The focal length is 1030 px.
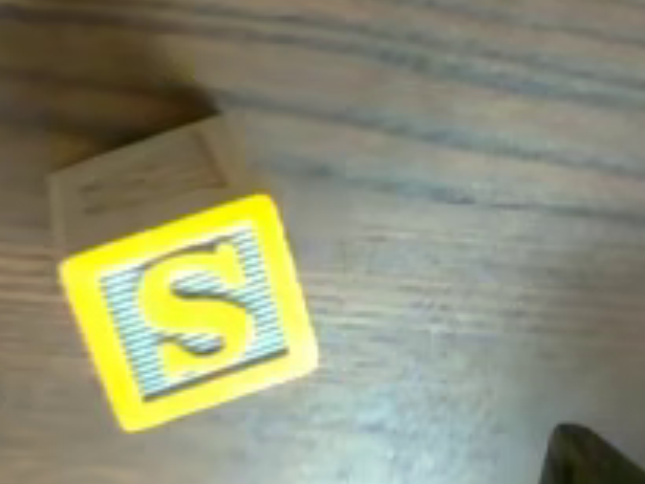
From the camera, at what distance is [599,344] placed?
204 mm

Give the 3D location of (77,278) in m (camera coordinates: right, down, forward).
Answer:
(-0.033, 0.005, 0.134)

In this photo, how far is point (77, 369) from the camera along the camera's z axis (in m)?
0.176

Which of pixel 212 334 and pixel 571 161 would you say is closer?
pixel 212 334

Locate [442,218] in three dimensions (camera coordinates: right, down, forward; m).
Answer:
(0.020, -0.004, 0.182)

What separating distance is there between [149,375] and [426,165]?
0.203 feet

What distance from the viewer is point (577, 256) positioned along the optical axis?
19.4 cm

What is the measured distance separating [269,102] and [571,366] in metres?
0.081

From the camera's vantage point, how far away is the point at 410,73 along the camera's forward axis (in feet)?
0.553

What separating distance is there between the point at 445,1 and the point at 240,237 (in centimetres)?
5.5

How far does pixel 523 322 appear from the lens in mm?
197

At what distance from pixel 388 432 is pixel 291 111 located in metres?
0.068

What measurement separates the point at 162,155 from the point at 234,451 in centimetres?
6.5

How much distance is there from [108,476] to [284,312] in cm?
6.4

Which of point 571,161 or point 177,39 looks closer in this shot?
point 177,39

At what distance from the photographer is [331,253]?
17.9 centimetres

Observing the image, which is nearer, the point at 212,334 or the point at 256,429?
the point at 212,334

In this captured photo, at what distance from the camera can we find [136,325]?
0.139m

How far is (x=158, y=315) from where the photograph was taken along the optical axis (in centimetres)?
13.9

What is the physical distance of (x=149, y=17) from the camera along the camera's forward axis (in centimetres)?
15.2

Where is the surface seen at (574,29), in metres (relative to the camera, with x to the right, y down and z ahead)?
(0.040, -0.035, 0.173)
